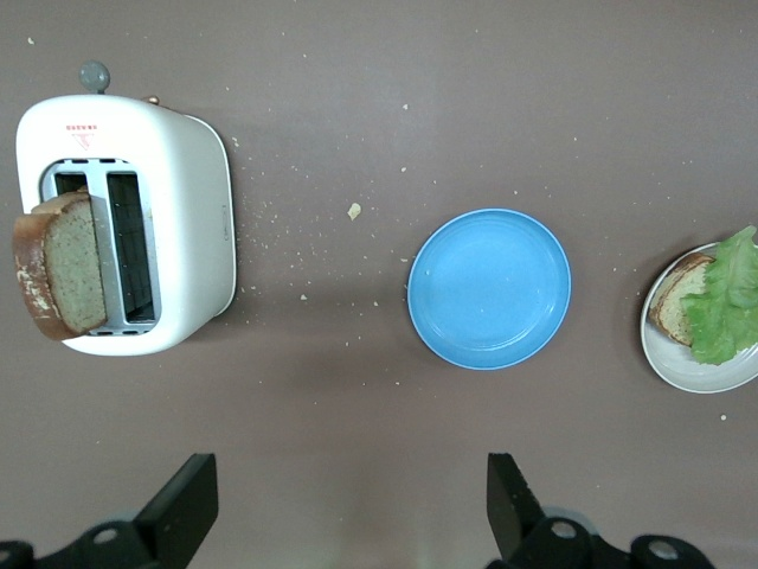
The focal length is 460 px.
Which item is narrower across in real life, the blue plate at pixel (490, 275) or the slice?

The slice

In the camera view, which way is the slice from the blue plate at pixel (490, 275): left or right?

Left

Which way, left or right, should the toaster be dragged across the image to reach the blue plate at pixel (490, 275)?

Right

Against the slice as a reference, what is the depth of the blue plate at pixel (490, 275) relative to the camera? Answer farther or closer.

Farther

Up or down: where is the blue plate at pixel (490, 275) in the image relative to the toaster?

Down

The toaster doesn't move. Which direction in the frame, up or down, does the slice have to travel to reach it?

Up

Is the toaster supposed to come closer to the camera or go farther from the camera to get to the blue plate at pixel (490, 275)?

Farther

